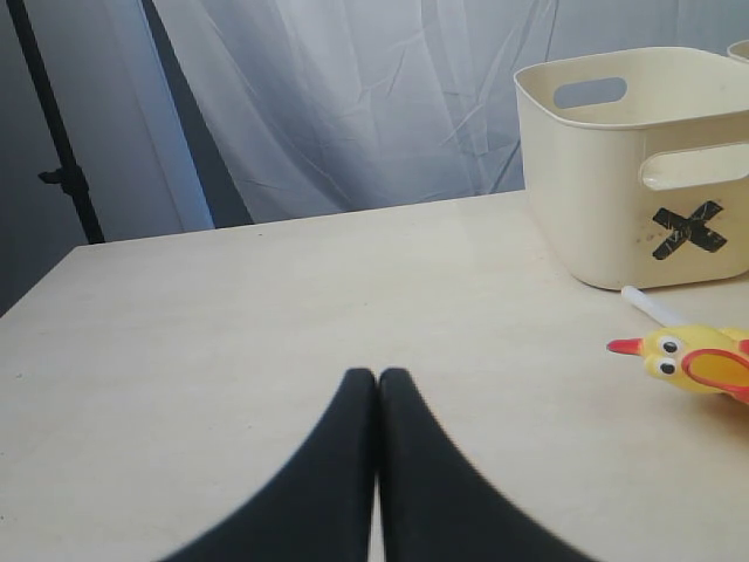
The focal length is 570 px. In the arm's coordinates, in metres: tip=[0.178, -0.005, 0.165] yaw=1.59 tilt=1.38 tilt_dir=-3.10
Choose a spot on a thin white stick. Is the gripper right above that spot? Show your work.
Thin white stick: pixel (633, 295)
Going straight down, the gripper lands: below the image
Error right in the image ≈ 0.180 m
Error up in the image ≈ 0.288 m
Image right, in the arm's axes = (cos(yaw), sin(yaw)) = (cos(1.59), sin(1.59)) = (-0.019, 1.000)
Image up, in the arm's axes = (-sin(yaw), cos(yaw)) = (-1.000, -0.019)
Move = error right * image right + error up * image up = 0.180 * (-0.019, 1.000) + 0.288 * (-1.000, -0.019) = (-0.291, 0.175) m
Goal = tip + move = (0.178, -0.005) + (-0.291, 0.175) = (-0.113, 0.170) m
Distance to move = sqrt((-0.291)^2 + 0.175^2) = 0.340 m
Lined up (within 0.02 m)? 0.340 >= 0.02, so no
